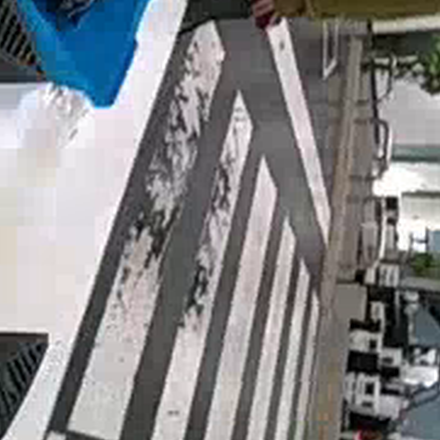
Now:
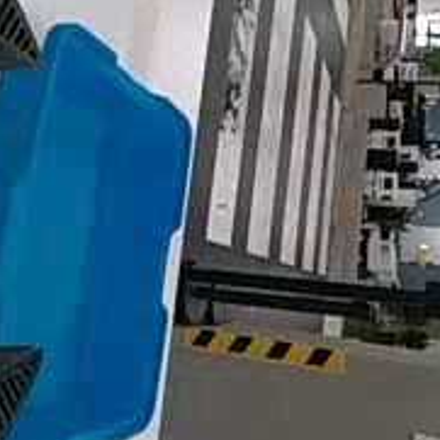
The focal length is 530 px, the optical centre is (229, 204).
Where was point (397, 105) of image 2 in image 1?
[379, 307]
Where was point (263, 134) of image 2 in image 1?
[230, 332]
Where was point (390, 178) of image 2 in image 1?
[371, 383]
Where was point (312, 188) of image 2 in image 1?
[284, 391]
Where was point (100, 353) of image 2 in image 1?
out of view
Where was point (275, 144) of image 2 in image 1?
[244, 343]
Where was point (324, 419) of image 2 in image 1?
out of view
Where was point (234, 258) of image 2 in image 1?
out of view
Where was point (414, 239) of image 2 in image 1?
out of view
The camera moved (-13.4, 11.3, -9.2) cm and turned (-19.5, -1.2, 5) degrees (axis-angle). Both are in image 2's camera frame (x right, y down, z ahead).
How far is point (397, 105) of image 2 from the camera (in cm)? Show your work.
In image 1: (379, 307)
Lens distortion: small
Corrected for the turn = (379, 307) rotated by (19.5, 1.2, -5) degrees = (391, 111)
Parallax in x = 391 − 397 = -6 px, too small to triangulate
Estimated depth ≈ 804.5 cm
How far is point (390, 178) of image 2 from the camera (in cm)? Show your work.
In image 1: (371, 383)
Lens distortion: small
Corrected for the turn = (371, 383) rotated by (19.5, 1.2, -5) degrees = (382, 184)
Parallax in x = 382 − 390 = -8 px, too small to triangulate
Estimated depth ≈ 834.1 cm
